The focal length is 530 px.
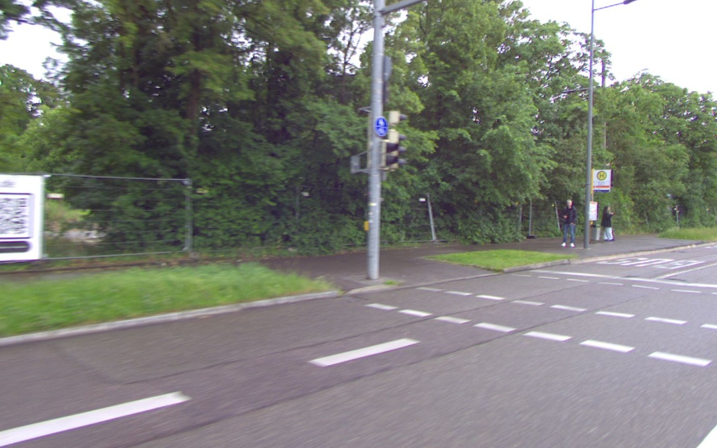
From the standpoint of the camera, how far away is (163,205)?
12846 millimetres

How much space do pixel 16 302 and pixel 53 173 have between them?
5.54m

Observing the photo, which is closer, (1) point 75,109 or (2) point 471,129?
(1) point 75,109

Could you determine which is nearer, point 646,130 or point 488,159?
point 488,159

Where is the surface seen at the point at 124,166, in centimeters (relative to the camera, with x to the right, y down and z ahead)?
(-593, -139, 1282)

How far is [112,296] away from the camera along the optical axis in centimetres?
733

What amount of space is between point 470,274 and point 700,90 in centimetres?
4794

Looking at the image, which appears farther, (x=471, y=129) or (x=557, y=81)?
(x=557, y=81)

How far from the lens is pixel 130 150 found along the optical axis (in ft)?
40.1

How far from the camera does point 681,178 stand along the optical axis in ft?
151

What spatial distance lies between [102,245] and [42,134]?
4162 mm

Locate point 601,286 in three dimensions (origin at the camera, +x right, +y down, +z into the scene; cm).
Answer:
(500, 124, 1145)

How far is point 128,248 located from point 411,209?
10.7m

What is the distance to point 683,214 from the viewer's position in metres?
44.4

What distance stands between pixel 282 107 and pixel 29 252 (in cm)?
803

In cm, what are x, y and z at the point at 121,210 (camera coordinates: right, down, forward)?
(-585, -32, 1251)

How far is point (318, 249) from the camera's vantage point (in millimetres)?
15912

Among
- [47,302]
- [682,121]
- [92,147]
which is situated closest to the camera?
[47,302]

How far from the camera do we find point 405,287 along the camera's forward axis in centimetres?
1088

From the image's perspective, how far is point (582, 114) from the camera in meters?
28.1

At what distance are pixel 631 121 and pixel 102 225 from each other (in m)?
36.2

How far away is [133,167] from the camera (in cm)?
1332

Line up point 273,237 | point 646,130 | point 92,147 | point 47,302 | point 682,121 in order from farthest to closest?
point 682,121
point 646,130
point 273,237
point 92,147
point 47,302
